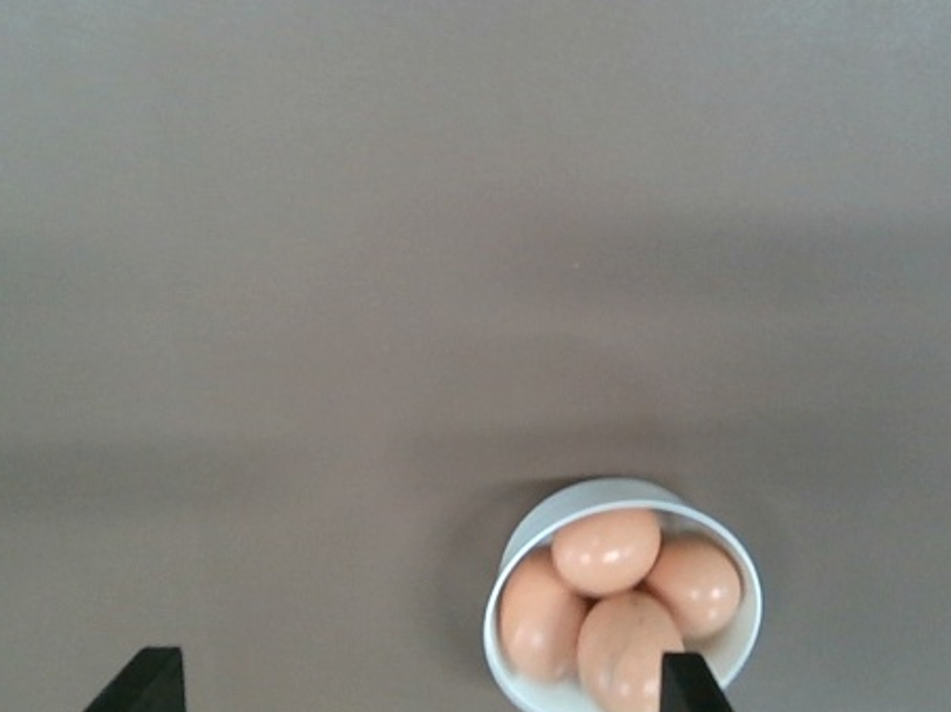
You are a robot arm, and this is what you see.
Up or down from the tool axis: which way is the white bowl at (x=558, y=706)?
To aim directly at the white bowl at (x=558, y=706), the end effector must shift, in its own frame, down.
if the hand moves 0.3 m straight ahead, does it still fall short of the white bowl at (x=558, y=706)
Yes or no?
no
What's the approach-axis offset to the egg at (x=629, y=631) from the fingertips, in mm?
The approach-axis offset between the TCP and the egg at (x=629, y=631) is 161 mm.
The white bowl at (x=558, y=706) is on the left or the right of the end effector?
To line up with the white bowl at (x=558, y=706), the gripper must shift right.
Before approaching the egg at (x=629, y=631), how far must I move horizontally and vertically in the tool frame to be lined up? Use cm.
In the gripper's frame, pointing the fingers straight at the egg at (x=629, y=631) calls for a shift of 7.2 cm to the right and 6.5 cm down.
